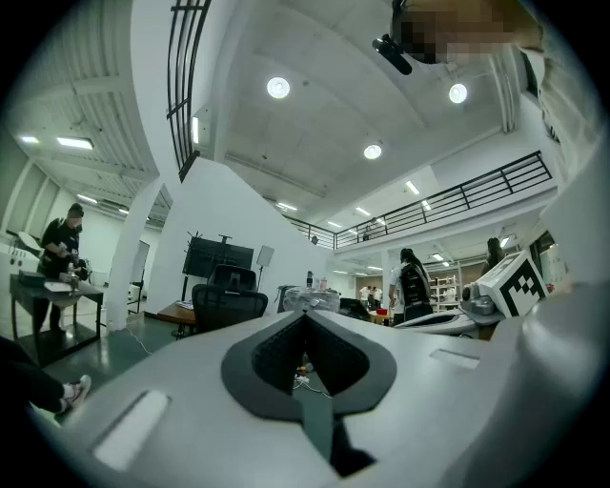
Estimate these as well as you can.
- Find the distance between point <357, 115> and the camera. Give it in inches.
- roughly 148.0 in
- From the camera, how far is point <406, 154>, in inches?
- roughly 177.1 in
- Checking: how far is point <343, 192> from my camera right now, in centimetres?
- roughly 729.0 cm
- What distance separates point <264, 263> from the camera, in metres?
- roughly 2.763 m
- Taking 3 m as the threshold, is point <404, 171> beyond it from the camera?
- yes
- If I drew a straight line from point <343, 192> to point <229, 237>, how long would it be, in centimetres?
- roughly 642.1 cm
